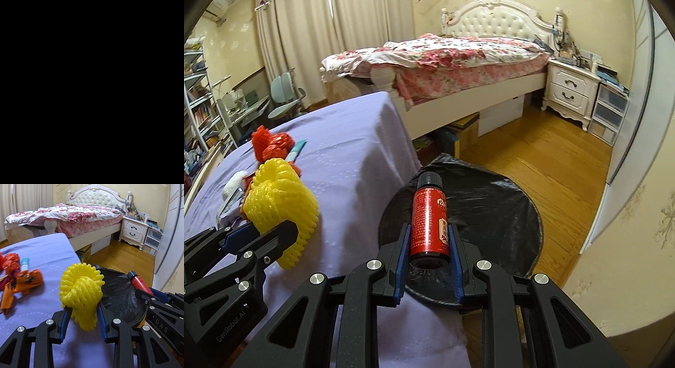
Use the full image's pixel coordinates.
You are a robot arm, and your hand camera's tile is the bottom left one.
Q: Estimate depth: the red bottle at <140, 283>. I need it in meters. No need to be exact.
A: 0.17
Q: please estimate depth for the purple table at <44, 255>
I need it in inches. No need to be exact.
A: 10
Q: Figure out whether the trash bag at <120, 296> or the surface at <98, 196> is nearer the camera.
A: trash bag at <120, 296>
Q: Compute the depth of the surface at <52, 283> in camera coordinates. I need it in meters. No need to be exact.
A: 0.18
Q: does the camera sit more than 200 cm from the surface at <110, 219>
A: No.
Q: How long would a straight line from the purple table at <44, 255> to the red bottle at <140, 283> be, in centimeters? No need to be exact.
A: 26
